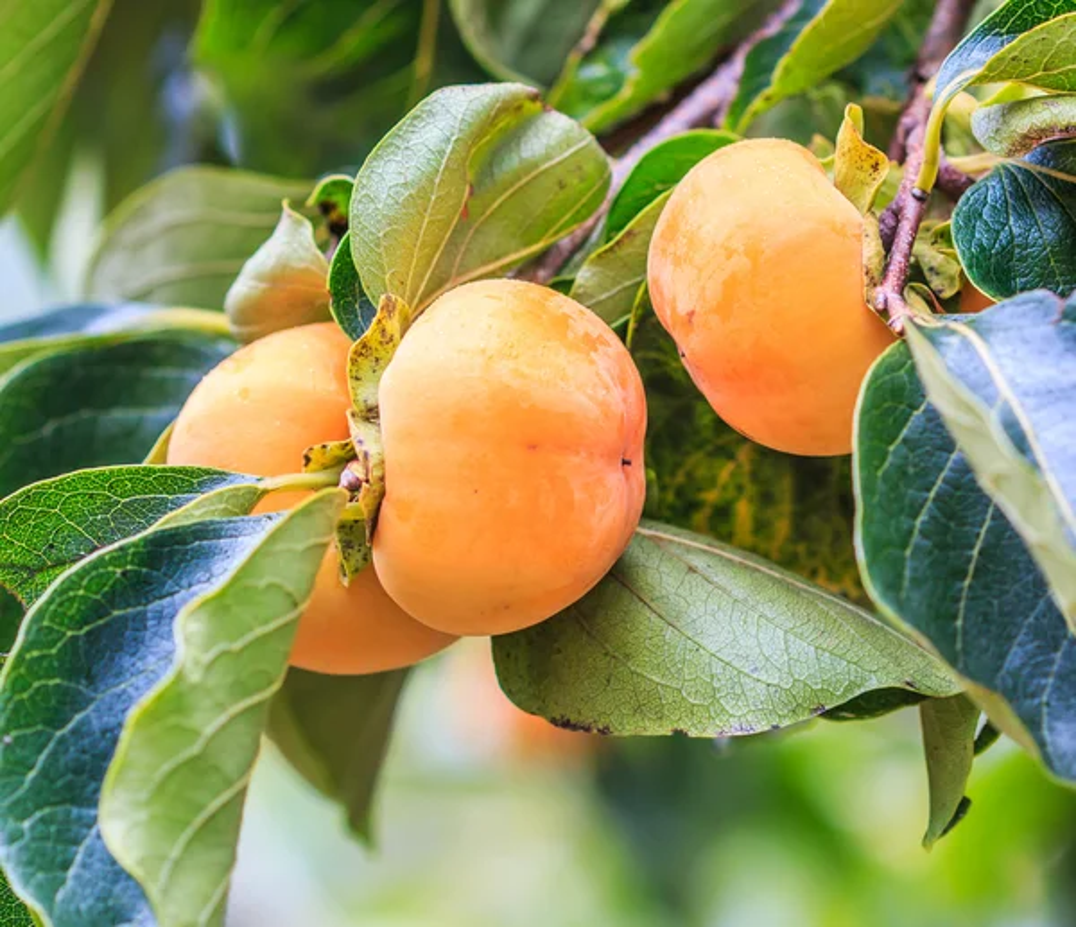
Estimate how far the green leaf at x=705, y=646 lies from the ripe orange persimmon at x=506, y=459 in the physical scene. 7.2 cm.
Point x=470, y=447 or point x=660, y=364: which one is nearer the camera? Point x=470, y=447.
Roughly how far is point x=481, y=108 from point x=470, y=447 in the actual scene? 8.9 cm.
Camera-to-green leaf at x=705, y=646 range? 40.0 cm.
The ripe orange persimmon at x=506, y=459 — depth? 35.7 cm.
